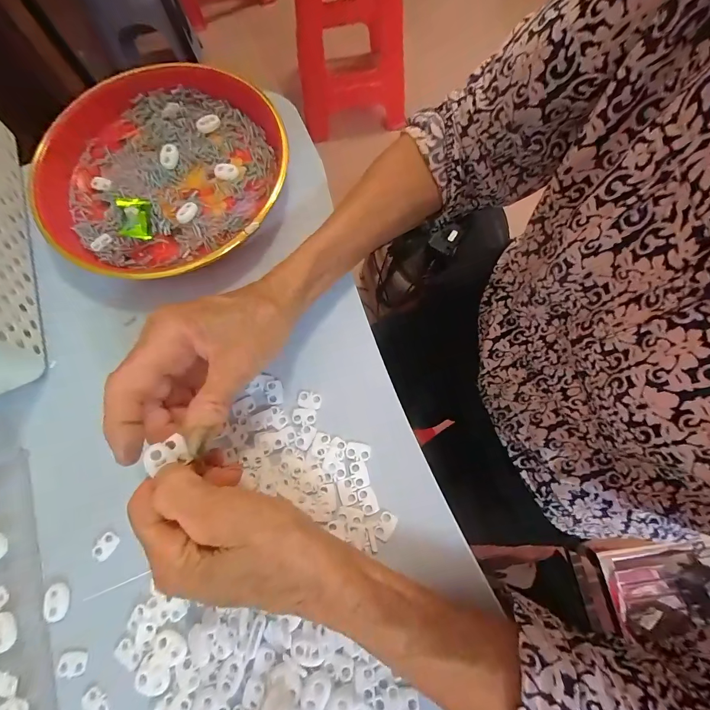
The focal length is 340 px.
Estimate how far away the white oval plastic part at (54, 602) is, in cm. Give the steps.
Edge pixels: (57, 582), (54, 623)
Actual size ≈ 2.8 cm
Size in pixels = sqrt((57 - 54)^2 + (623 - 582)^2) = 41 px
Depth = focal length * actual size / size in pixels = 340 * 2.8 / 41 = 23.2 cm
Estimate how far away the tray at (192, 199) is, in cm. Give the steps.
Edge pixels: (29, 172), (288, 170)
Actual size ≈ 23.5 cm
Size in pixels = sqrt((288 - 29)^2 + (172 - 170)^2) = 259 px
Depth = focal length * actual size / size in pixels = 340 * 23.5 / 259 = 30.8 cm
